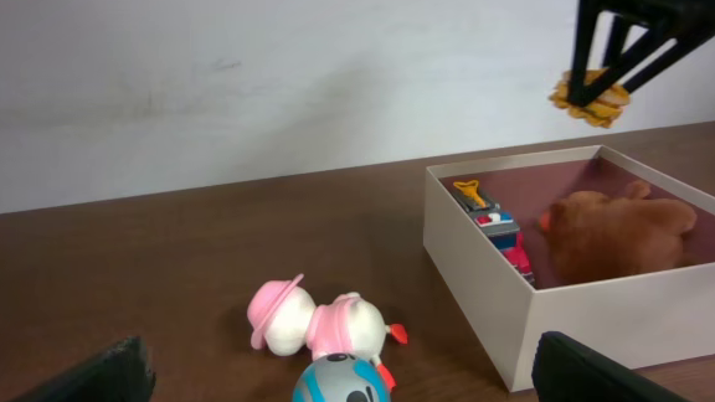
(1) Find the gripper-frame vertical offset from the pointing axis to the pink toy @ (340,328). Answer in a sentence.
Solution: Move 4.9in down.
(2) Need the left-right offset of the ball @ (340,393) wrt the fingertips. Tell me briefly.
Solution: 0.1in to the left, more or less.
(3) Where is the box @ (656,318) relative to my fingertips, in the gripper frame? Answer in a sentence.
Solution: You'd move 7.8in to the right, 4.0in down and 5.1in forward.
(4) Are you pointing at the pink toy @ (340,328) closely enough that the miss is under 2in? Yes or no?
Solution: no
